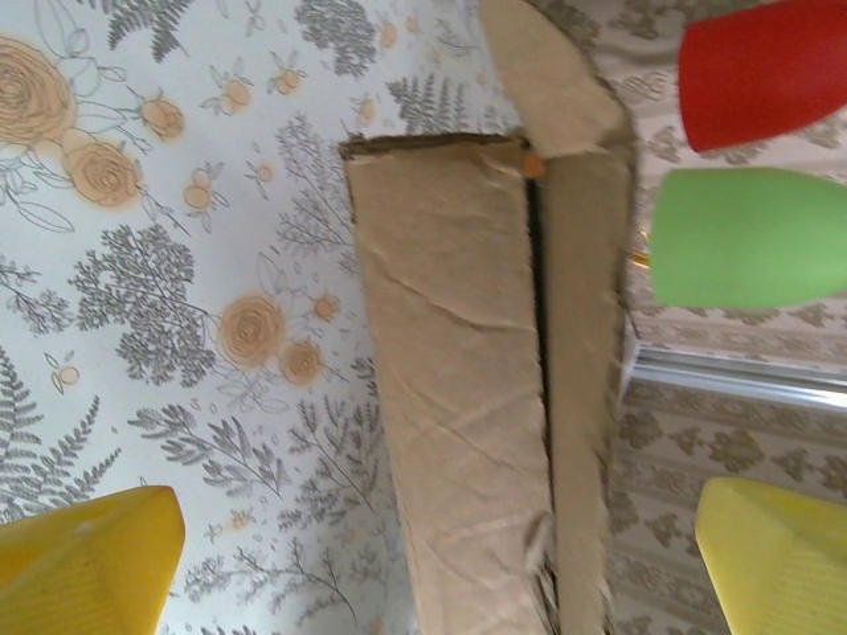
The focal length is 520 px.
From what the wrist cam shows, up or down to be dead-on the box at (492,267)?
up

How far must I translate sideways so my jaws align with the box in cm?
right 1.5

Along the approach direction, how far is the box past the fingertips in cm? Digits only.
5.9

